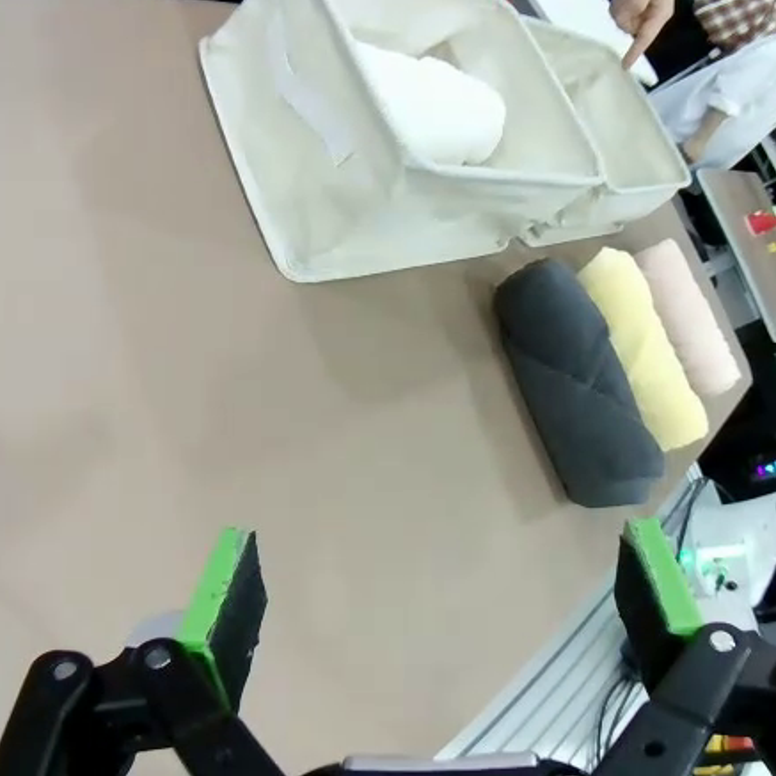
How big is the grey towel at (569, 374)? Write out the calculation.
Actual size ≈ 21.4 cm
Endpoints: (523, 268), (626, 504)
Apparent size = √((626 - 523)² + (504 - 268)²) = 257 px
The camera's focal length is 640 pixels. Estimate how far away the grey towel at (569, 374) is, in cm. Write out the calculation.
Depth = focal length × actual size / apparent size = 640 × 21.4 / 257 = 53.3 cm
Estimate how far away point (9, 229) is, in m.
0.30
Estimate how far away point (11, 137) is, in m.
0.31
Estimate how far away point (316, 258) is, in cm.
42.0
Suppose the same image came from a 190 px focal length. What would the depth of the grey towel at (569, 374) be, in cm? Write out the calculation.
Depth = focal length × actual size / apparent size = 190 × 21.4 / 257 = 15.8 cm
